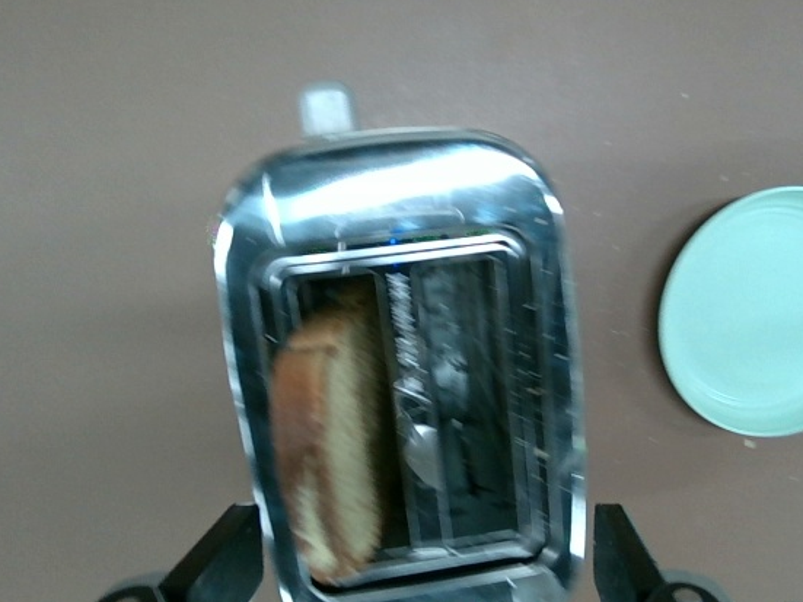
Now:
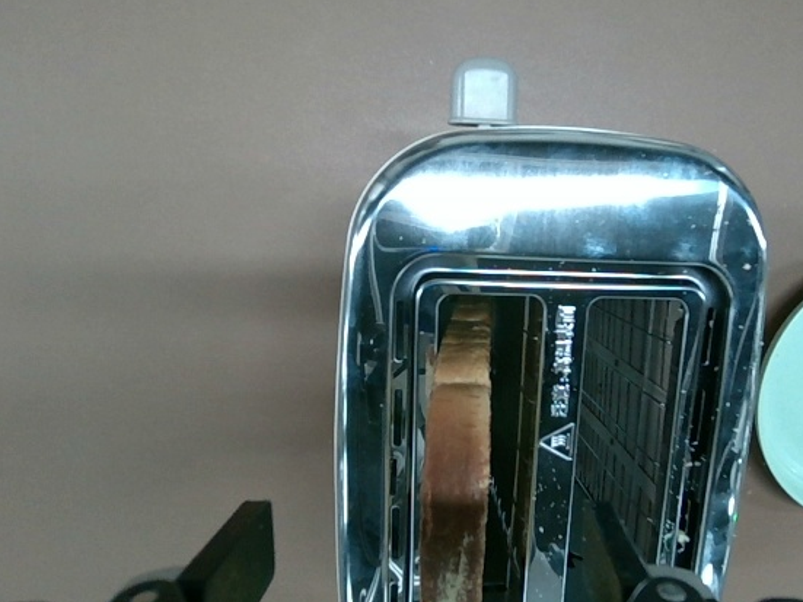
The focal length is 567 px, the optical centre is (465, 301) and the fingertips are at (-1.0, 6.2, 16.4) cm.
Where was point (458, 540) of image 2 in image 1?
[304, 463]
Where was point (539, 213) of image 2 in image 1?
[356, 203]
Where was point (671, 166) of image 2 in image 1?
[457, 150]
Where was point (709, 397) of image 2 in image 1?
[533, 333]
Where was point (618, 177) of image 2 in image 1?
[415, 165]
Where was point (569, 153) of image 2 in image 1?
[372, 153]
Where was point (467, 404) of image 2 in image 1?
[305, 360]
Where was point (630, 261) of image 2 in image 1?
[442, 232]
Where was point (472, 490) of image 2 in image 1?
[309, 422]
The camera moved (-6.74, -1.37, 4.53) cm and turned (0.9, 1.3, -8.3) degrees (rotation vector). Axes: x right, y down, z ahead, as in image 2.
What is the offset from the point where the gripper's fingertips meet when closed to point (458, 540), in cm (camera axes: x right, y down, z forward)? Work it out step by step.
Same point in image 1: (304, 463)
Lens distortion: small
With the camera's turn undone = (304, 463) rotated by (-0.9, -1.3, 8.3) degrees = (267, 448)
Disparity in x = 267 − 458 = -191 px
Pixels from centre = 267 − 465 = -198 px
Depth = (focal length × move right − pixels from centre × move ahead) ÷ disparity = (567 × (-6.74) − (-198) × 4.53) ÷ (-191) = (-3821.58 − (-896.94)) ÷ (-191) = -2924.64 ÷ (-191) = 15.3 cm
Right of the camera = (x − centre x) × depth ÷ focal length = (458 − 465) × 15.3 ÷ 567 = -0.2 cm
Down from the camera = (y − centre y) × depth ÷ focal length = (540 − 301) × 15.3 ÷ 567 = 6.4 cm
From the fingertips = (right, down, depth) − fingertips = (-0.2, 6.4, 15.3) − (-1.0, 6.2, 16.4) = (0.8, 0.2, -1.1) cm
Between the fingers? yes
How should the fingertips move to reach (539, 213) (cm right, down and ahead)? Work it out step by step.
Same point in image 1: (356, 203)
Lens distortion: small
With the camera's turn undone = (356, 203) rotated by (-0.9, -1.3, 8.3) degrees = (358, 196)
Disparity in x = 358 − 539 = -181 px
Pixels from centre = 358 − 465 = -107 px
Depth = (focal length × move right − pixels from centre × move ahead) ÷ disparity = (567 × (-6.74) − (-107) × 4.53) ÷ (-181) = (-3821.58 − (-484.71)) ÷ (-181) = -3336.87 ÷ (-181) = 18.4 cm
Right of the camera = (x − centre x) × depth ÷ focal length = (539 − 465) × 18.4 ÷ 567 = 2.4 cm
Down from the camera = (y − centre y) × depth ÷ focal length = (213 − 301) × 18.4 ÷ 567 = -2.9 cm
From the fingertips = (right, down, depth) − fingertips = (2.4, -2.9, 18.4) − (-1.0, 6.2, 16.4) = (3.4, -9.1, 2.0) cm
Between the fingers? no
